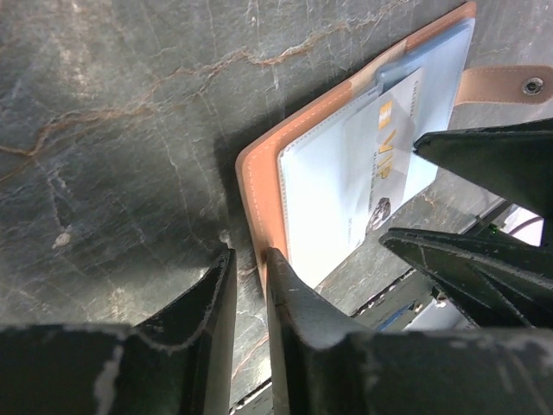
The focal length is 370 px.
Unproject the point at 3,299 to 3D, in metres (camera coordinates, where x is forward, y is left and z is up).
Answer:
(0.092, 0.071, -0.024)

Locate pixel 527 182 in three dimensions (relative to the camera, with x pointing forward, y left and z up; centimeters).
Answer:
(18.8, -12.2, 1.2)

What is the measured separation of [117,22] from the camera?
0.267 feet

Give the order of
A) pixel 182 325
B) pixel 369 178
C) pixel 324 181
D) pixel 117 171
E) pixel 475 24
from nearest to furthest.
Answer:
pixel 182 325, pixel 117 171, pixel 324 181, pixel 369 178, pixel 475 24

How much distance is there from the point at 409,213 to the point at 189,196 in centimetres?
20.4

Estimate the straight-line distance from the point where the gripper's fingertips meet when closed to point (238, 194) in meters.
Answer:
0.03

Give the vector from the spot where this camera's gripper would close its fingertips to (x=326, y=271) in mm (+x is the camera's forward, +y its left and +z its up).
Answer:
(48, -36, -14)

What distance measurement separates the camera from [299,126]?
133 mm

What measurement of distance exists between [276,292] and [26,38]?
0.259ft

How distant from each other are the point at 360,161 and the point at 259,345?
11.7 centimetres

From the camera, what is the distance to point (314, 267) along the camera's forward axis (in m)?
0.18

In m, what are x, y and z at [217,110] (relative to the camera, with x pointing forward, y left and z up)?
(0.112, 0.018, 0.029)

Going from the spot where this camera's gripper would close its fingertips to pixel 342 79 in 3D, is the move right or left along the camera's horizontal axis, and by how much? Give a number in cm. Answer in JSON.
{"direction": "right", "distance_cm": 3.6}

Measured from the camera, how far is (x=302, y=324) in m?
0.08

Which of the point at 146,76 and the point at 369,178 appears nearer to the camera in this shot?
the point at 146,76

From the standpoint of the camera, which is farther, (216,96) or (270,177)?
(270,177)

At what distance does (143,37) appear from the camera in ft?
0.28

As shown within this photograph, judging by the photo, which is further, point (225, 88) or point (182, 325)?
point (225, 88)

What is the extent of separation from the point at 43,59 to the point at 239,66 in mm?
53

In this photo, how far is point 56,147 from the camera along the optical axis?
8.4 cm

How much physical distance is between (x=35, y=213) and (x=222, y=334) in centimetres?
5.5

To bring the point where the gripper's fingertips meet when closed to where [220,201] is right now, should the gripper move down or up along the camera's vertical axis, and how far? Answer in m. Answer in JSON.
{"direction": "up", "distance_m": 0.021}

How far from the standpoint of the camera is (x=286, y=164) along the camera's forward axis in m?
0.13

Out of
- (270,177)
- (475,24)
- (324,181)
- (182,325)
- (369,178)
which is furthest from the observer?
(475,24)

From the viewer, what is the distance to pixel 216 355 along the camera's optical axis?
6.8 centimetres

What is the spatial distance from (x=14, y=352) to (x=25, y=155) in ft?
0.21

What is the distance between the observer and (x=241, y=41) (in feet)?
0.35
